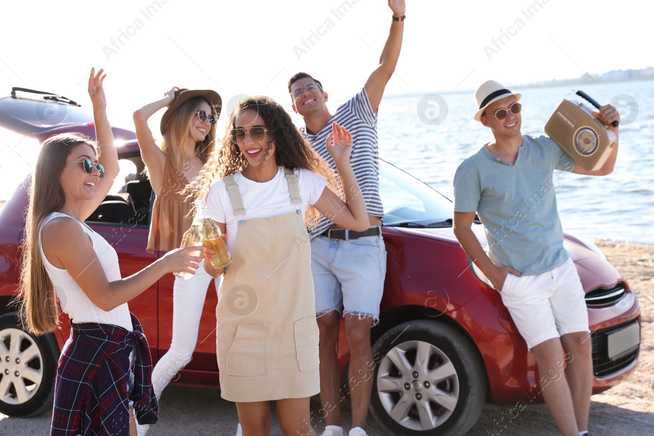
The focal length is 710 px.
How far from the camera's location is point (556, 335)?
3.77 m

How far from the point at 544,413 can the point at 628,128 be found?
39.0 m

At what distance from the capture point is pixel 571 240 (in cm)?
458

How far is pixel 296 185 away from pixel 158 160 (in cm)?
132

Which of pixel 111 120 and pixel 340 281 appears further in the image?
pixel 111 120

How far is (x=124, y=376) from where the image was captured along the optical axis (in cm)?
281

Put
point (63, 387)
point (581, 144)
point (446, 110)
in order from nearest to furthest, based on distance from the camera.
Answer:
point (63, 387) < point (581, 144) < point (446, 110)

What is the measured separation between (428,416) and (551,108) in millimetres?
63788

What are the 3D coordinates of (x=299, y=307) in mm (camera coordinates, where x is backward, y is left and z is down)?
(-2929, 113, 364)

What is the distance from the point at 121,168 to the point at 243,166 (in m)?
2.30

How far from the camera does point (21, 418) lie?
15.6ft

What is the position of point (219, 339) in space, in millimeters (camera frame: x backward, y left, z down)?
(-2961, 442, 498)

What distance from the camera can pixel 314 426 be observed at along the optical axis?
4411 mm

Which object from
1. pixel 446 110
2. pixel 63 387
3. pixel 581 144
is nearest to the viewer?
pixel 63 387

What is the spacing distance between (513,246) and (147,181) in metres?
2.46

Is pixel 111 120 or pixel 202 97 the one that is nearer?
pixel 202 97

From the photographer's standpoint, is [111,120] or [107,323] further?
[111,120]

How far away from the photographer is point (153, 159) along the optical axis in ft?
13.1

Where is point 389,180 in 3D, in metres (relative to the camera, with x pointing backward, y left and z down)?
(-5.01, -0.44, -0.26)

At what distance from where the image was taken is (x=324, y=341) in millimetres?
3972

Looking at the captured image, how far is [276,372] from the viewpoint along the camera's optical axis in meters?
2.89

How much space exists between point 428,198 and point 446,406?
61.0 inches

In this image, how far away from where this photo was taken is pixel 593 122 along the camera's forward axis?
3.77m
